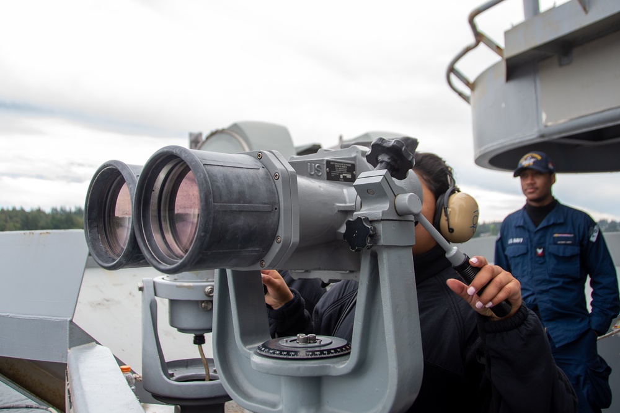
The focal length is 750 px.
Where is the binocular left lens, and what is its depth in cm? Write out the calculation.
Location: (113, 216)
Edges: (110, 161), (114, 268)
Apparent size = sqrt((114 - 110)**2 + (268 - 161)**2) = 107 px
Actual size ~ 18.1 cm
Depth = focal length * actual size / apparent size = 750 * 18.1 / 107 = 126.9 cm
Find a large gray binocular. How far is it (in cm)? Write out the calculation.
Location: (229, 210)
Edges: (85, 217), (420, 192)
Apparent size = sqrt((420 - 85)**2 + (217 - 192)**2) = 336 px
Actual size ~ 50.4 cm
Depth = focal length * actual size / apparent size = 750 * 50.4 / 336 = 112.5 cm
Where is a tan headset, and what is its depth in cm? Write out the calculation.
Location: (456, 214)
Edges: (449, 170), (460, 243)
Apparent size = sqrt((460 - 449)**2 + (243 - 170)**2) = 74 px
Actual size ~ 14.0 cm
Depth = focal length * actual size / apparent size = 750 * 14.0 / 74 = 141.9 cm
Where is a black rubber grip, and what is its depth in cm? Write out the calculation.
Location: (469, 278)
Edges: (460, 264), (507, 315)
Apparent size = sqrt((507 - 460)**2 + (315 - 264)**2) = 69 px
Actual size ~ 11.5 cm
Depth = focal length * actual size / apparent size = 750 * 11.5 / 69 = 125.0 cm
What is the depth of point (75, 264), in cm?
204.8
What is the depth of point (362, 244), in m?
1.18
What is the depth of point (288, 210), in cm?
111.1
